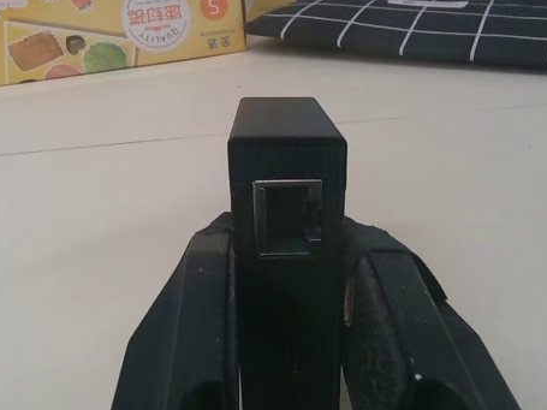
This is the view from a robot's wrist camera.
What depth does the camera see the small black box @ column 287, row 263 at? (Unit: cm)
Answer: 8.0 centimeters.
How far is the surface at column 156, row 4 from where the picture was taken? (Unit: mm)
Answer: 319 millimeters.
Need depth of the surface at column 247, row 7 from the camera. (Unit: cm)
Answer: 37.0 centimeters.
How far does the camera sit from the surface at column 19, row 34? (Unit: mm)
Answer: 306 millimeters.
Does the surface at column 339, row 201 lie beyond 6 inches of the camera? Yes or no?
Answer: No.
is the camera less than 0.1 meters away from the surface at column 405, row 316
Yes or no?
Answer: Yes.
